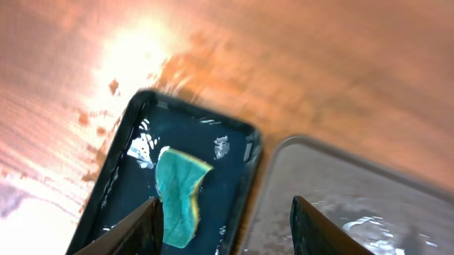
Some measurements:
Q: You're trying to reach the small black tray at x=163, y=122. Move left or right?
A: left
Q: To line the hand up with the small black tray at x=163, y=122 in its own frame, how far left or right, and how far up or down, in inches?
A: 3.7 in to the left and 2.8 in down
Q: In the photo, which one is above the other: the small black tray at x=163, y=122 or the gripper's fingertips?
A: the small black tray at x=163, y=122
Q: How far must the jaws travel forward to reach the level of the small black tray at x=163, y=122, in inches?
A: 9.3 in
